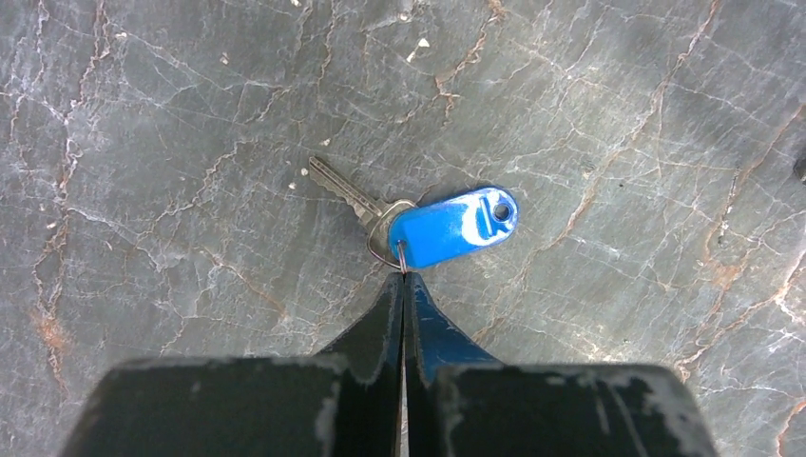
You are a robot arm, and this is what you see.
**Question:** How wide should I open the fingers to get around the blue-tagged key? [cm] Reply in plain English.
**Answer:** Something like 2.2 cm.

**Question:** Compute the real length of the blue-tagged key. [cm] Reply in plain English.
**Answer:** Estimated 5.0 cm.

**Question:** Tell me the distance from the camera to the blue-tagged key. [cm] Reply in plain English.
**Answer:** Estimated at 14.9 cm.

